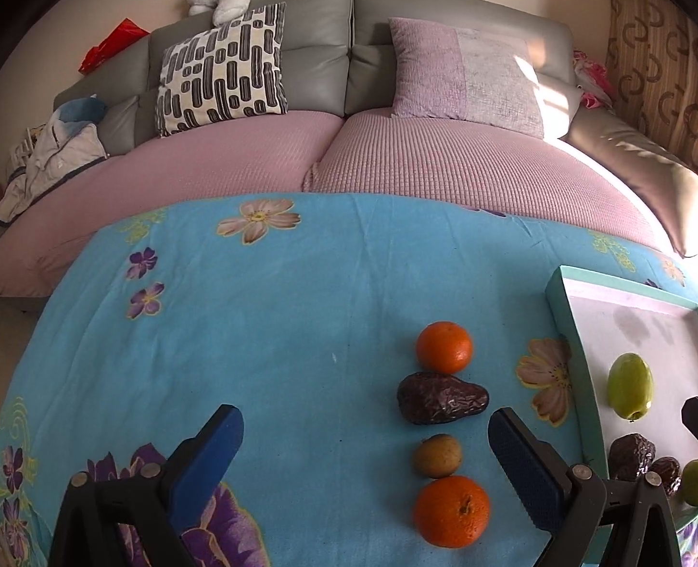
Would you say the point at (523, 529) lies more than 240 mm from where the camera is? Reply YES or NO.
NO.
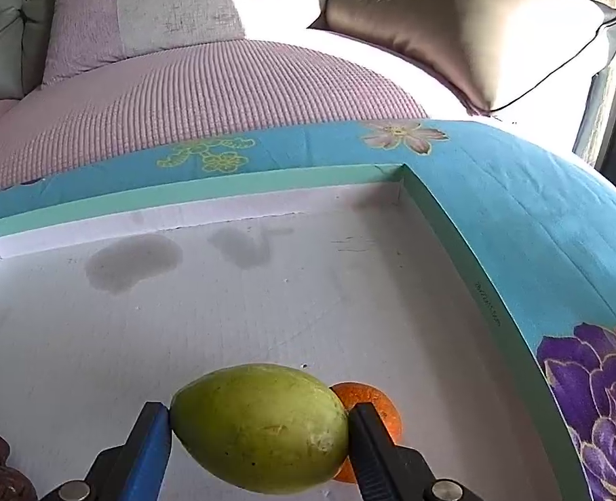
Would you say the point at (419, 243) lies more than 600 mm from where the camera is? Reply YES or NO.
NO.
